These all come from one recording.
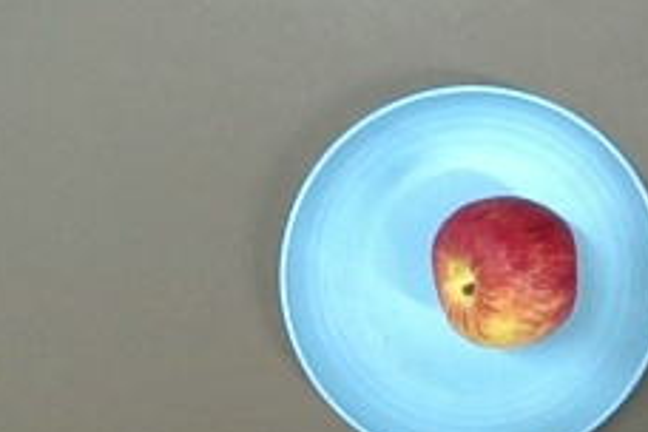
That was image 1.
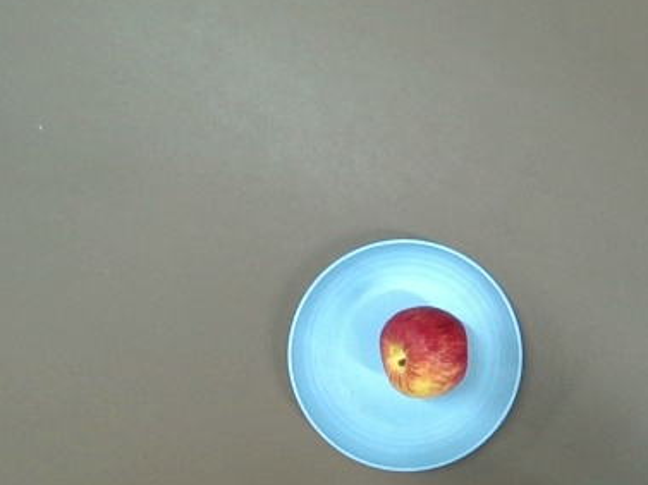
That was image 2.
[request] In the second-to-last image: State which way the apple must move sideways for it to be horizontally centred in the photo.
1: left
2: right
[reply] 1: left
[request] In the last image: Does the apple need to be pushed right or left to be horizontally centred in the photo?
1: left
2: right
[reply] 1: left
